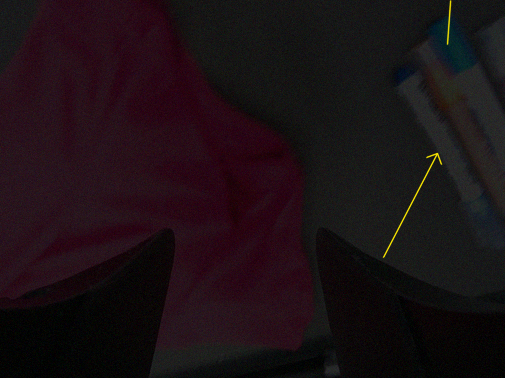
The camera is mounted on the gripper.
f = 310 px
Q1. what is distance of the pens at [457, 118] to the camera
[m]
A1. 0.175

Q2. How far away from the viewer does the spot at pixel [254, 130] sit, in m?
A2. 0.214

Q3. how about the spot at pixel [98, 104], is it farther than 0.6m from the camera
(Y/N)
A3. N.

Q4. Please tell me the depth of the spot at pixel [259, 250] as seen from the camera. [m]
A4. 0.251

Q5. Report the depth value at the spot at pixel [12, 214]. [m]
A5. 0.316

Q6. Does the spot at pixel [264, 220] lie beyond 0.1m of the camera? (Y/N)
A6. Y.

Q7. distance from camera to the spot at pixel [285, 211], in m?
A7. 0.230

